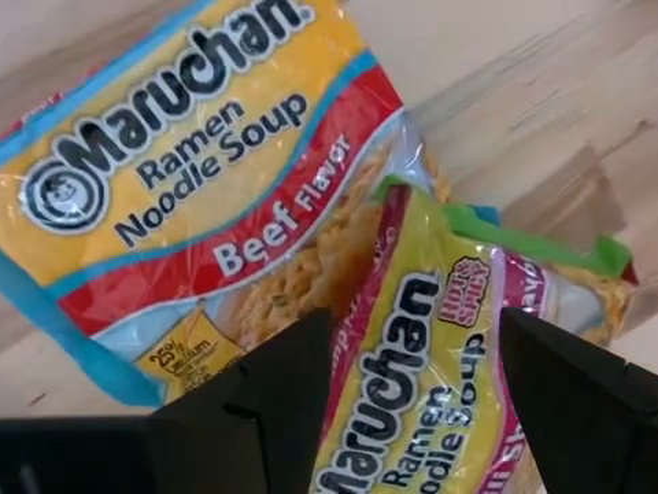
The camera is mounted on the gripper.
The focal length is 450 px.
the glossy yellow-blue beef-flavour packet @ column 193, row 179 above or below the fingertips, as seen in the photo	above
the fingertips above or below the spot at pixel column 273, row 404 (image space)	above
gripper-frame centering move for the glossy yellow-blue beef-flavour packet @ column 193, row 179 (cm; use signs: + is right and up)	[-6.2, +3.1]
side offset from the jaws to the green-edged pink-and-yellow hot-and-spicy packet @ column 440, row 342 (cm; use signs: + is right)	+0.9
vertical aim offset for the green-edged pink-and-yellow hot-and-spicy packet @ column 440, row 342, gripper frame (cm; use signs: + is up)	-1.3
